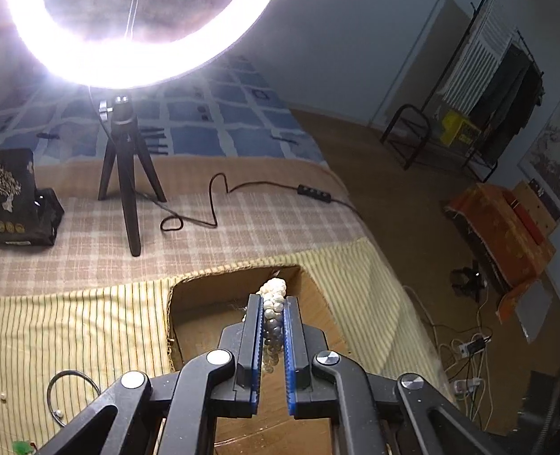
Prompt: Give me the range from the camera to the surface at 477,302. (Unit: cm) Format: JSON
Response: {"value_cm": 106.7}

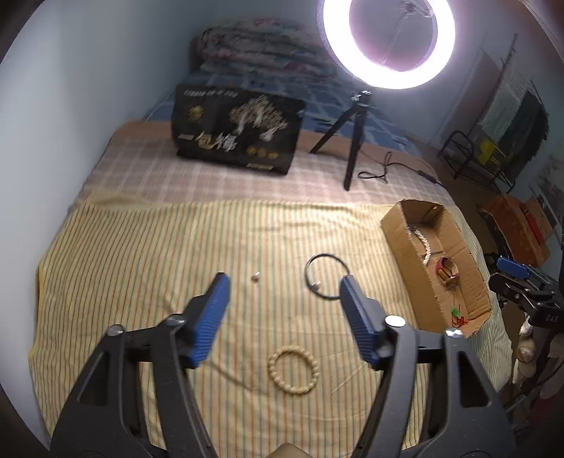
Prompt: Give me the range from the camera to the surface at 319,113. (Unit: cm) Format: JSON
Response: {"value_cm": 71.3}

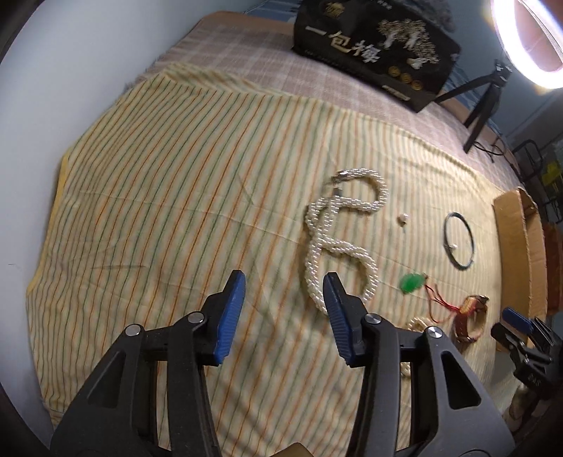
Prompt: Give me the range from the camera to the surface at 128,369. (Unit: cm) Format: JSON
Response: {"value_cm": 4.1}

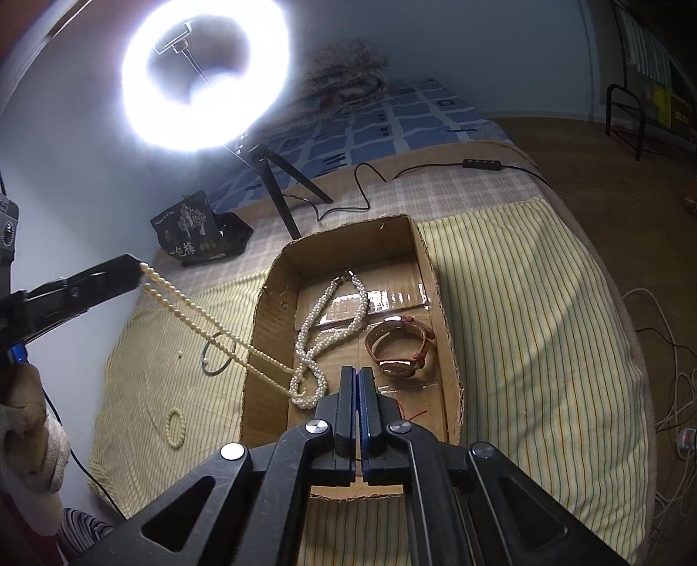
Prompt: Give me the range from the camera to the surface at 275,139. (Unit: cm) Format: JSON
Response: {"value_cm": 99.1}

